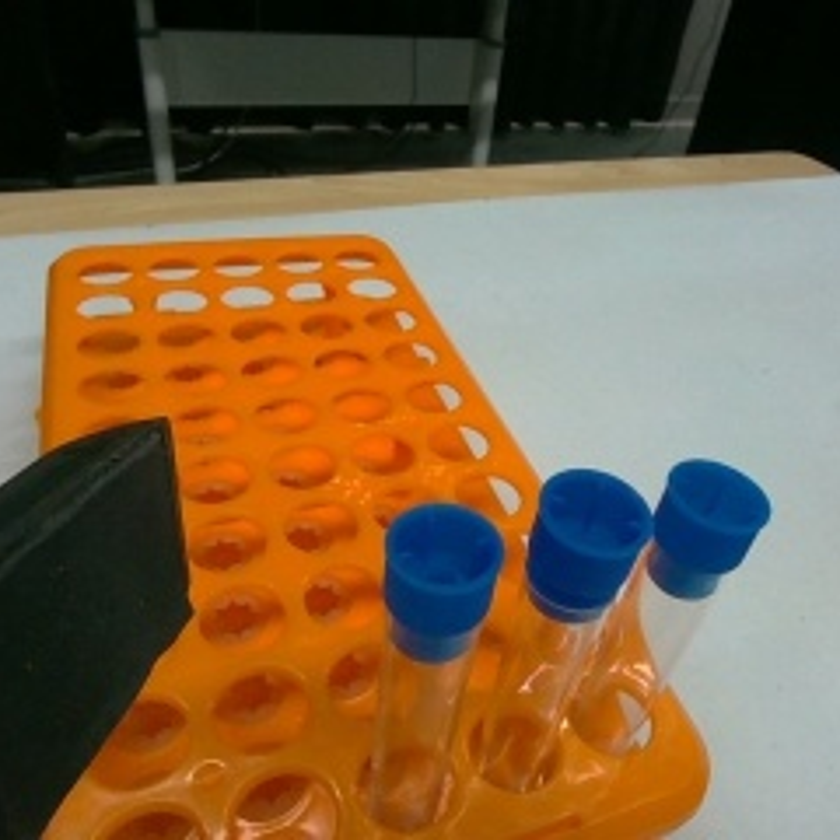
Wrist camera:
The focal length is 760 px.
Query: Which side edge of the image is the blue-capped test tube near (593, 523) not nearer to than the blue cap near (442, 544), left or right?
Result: left
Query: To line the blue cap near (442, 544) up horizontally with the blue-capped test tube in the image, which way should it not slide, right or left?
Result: left
